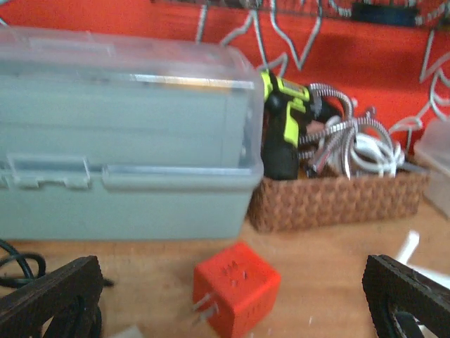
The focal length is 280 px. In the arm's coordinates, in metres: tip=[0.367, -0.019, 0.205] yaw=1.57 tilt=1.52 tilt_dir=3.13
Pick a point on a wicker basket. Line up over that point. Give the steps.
Wicker basket: pixel (283, 205)
Spot straight below the gripper: below the picture
Error right in the picture ≈ 0.079 m
Error up in the picture ≈ 0.226 m
Picture right, in the arm's axes = (cos(yaw), sin(yaw)) = (cos(1.57), sin(1.57)) = (0.001, 1.000)
Picture up, in the arm's axes = (-sin(yaw), cos(yaw)) = (-1.000, 0.001)
Move = error right × picture right + error up × picture up = 0.079 × (0.001, 1.000) + 0.226 × (-1.000, 0.001) = (-0.226, 0.079) m
New position = tip + move = (0.367, -0.019) + (-0.226, 0.079) = (0.141, 0.060) m
Length of the move = √((-0.226)² + 0.079²) = 0.239 m
Lined up before moving (within 0.02 m)? 0.239 ≥ 0.02, so no
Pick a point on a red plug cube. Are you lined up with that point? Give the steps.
Red plug cube: pixel (236, 285)
Spot straight below the gripper: below the picture
Error right in the picture ≈ 0.015 m
Error up in the picture ≈ 0.096 m
Picture right, in the arm's axes = (cos(yaw), sin(yaw)) = (cos(1.57), sin(1.57)) = (0.001, 1.000)
Picture up, in the arm's axes = (-sin(yaw), cos(yaw)) = (-1.000, 0.001)
Move = error right × picture right + error up × picture up = 0.015 × (0.001, 1.000) + 0.096 × (-1.000, 0.001) = (-0.096, 0.015) m
New position = tip + move = (0.367, -0.019) + (-0.096, 0.015) = (0.271, -0.004) m
Length of the move = √((-0.096)² + 0.015²) = 0.097 m
Lined up (within 0.02 m)? 0.097 ≥ 0.02, so no
